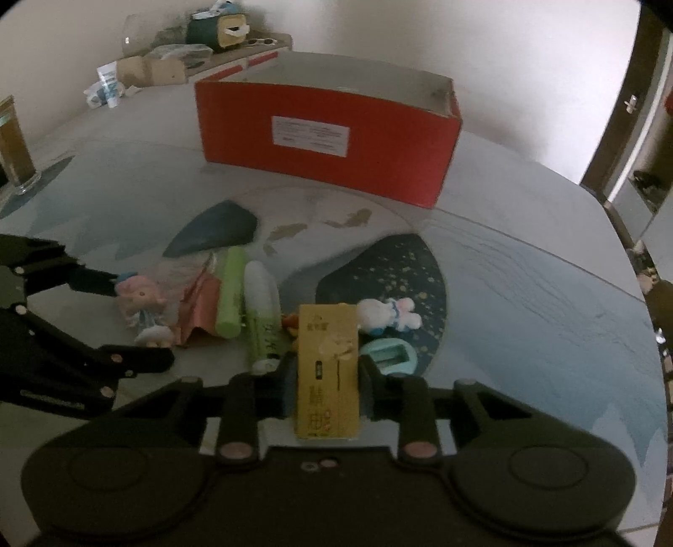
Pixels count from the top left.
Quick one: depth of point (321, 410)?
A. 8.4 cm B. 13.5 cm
B. 13.5 cm
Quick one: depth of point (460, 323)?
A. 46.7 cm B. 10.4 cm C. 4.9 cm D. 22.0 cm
D. 22.0 cm
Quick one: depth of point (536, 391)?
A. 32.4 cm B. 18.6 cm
B. 18.6 cm
